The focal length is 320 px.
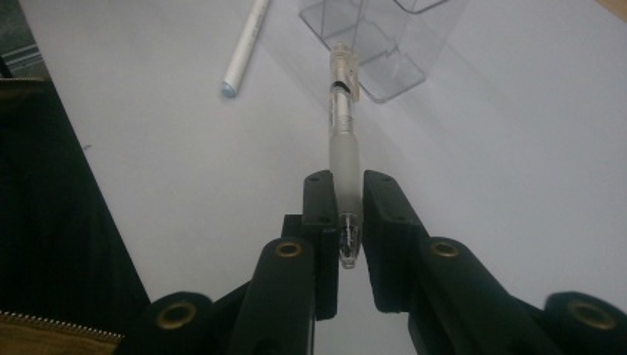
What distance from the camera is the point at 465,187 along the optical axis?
240 mm

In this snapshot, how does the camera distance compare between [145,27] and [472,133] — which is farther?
[145,27]

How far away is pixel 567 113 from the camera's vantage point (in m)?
0.28

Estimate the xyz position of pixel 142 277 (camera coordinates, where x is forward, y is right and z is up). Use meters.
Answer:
(0.198, -0.106, -0.062)

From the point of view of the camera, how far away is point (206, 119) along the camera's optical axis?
249 mm

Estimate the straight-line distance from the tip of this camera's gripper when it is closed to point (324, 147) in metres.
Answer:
0.14

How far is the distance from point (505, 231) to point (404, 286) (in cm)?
18.9

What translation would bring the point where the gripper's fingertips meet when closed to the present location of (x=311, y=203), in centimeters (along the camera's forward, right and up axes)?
(-2.8, -0.9, 0.0)

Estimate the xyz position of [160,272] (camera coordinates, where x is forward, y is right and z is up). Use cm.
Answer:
(20.0, -9.6, -6.0)

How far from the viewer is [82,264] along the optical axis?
21.9cm

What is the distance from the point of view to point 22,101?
0.28 metres

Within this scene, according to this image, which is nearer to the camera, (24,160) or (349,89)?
(349,89)

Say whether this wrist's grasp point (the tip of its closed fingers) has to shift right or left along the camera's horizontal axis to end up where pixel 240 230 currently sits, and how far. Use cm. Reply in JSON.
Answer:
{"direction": "left", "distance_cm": 5.8}

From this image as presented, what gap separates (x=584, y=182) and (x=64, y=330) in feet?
1.22

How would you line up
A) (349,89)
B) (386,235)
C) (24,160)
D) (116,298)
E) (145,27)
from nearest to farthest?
(386,235)
(349,89)
(116,298)
(24,160)
(145,27)

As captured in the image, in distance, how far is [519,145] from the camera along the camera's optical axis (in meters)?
0.26

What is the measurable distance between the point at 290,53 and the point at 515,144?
0.666 feet

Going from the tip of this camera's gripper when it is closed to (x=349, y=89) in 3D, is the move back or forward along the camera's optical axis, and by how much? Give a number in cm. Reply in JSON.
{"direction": "forward", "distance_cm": 3.8}

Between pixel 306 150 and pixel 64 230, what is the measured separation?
180 millimetres

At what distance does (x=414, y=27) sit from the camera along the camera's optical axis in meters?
0.20

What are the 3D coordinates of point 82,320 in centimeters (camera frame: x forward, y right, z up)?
(20.3, -14.8, -9.1)

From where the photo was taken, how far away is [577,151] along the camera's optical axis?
26.0 centimetres

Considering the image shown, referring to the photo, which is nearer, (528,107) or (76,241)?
(76,241)

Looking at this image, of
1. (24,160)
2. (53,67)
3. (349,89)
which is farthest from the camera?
(53,67)

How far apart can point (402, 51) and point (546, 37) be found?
0.20m

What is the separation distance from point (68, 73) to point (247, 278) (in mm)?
223

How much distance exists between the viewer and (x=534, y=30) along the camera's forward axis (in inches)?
12.55
